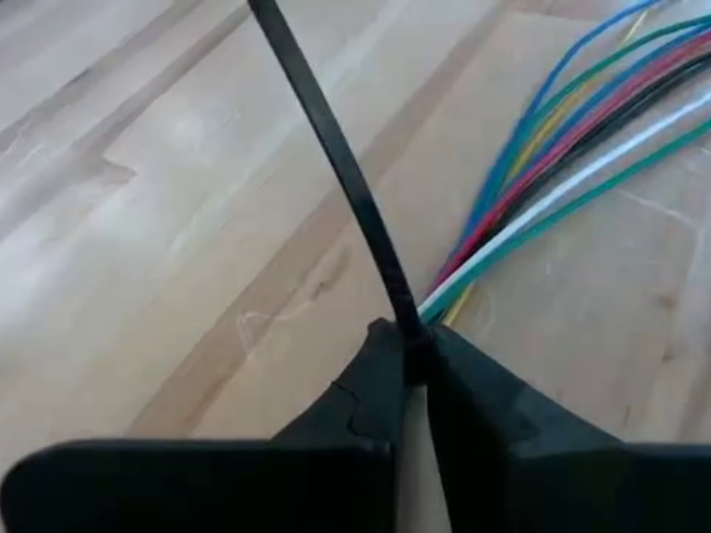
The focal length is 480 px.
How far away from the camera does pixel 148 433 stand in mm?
102

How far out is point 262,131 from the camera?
150 mm

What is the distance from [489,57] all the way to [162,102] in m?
0.111

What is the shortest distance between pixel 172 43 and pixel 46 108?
0.175 feet

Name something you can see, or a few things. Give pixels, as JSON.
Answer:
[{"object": "cables", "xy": [573, 138]}, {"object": "black zip tie", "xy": [332, 156]}]

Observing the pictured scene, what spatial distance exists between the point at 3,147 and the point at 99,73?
0.045 m

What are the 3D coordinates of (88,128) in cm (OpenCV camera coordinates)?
(-9.4, -4.9, 16.9)

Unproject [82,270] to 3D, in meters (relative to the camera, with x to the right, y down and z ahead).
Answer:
(-0.077, 0.001, 0.135)

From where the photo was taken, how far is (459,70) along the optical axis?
148 millimetres

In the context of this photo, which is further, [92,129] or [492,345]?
[92,129]

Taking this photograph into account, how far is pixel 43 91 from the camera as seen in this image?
0.615 ft

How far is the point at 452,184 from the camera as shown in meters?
0.126

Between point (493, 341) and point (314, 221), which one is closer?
point (493, 341)

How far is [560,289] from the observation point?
0.105 m

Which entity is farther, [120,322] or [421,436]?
[120,322]

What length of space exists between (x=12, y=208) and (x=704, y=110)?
0.674ft

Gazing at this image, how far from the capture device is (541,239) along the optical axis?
0.113 meters

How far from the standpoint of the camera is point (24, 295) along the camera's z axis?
13.4 cm
